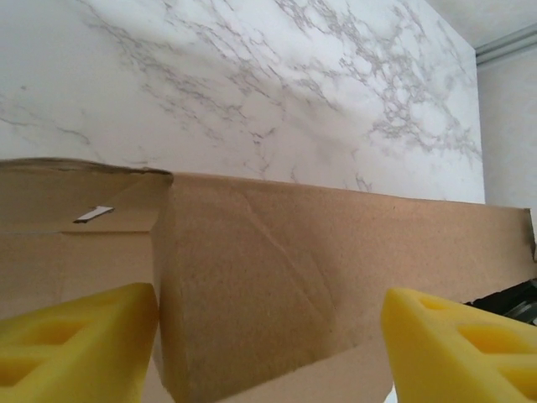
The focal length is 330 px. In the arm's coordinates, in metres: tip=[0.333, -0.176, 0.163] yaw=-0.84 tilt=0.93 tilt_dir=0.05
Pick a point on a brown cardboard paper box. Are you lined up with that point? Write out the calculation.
Brown cardboard paper box: at (273, 274)
Where the gripper would land if it went straight down: (270, 302)
Offset right in the picture ≈ -0.002 m
Offset up in the picture ≈ 0.008 m
Picture right, in the arm's axes = (cos(yaw), sin(yaw)) = (cos(-0.84), sin(-0.84)) = (0.667, -0.745)
Picture up, in the arm's axes = (-sin(yaw), cos(yaw)) = (0.745, 0.667)
Move = offset right × picture right + offset up × picture up = -0.002 × (0.667, -0.745) + 0.008 × (0.745, 0.667) = (0.005, 0.007) m
Goal = tip + move = (0.333, -0.176) + (0.005, 0.007) = (0.338, -0.169) m
Length of the move = √(0.005² + 0.007²) = 0.009 m
Lined up (within 0.02 m)? 0.009 < 0.02, so yes
